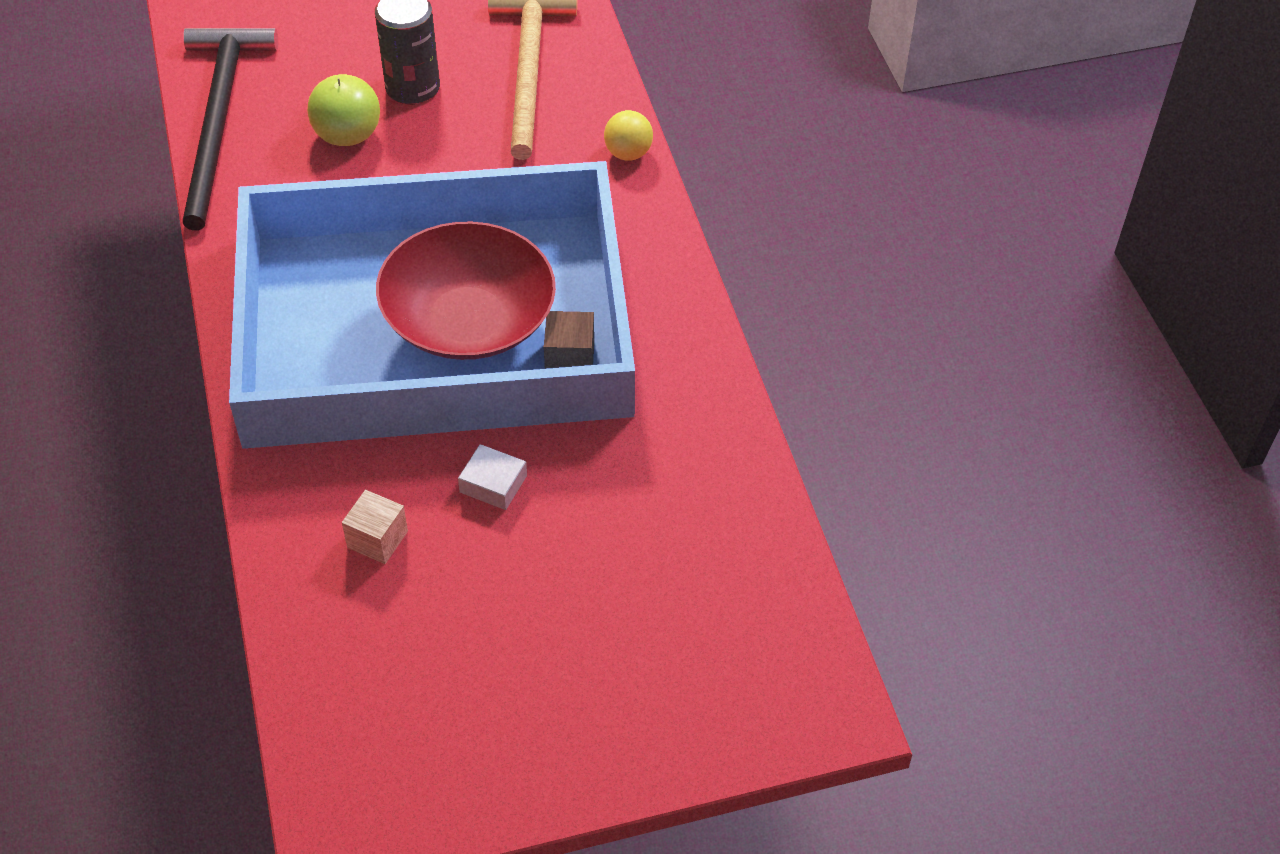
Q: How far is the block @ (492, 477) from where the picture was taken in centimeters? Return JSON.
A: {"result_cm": 172}
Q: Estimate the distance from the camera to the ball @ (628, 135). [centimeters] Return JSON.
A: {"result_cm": 198}
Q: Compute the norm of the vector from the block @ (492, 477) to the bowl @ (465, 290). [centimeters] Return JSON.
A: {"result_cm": 25}
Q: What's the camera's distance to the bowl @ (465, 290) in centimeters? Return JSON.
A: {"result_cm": 186}
